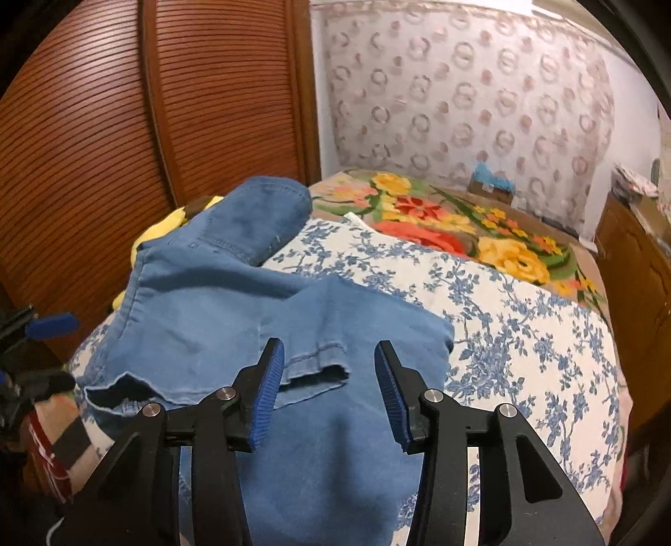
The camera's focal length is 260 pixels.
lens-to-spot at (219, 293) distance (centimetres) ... 24.2
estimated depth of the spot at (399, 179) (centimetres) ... 126.3
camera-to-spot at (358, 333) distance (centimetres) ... 19.8
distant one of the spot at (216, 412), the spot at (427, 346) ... spot at (427, 346)
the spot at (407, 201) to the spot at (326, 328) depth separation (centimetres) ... 90.9
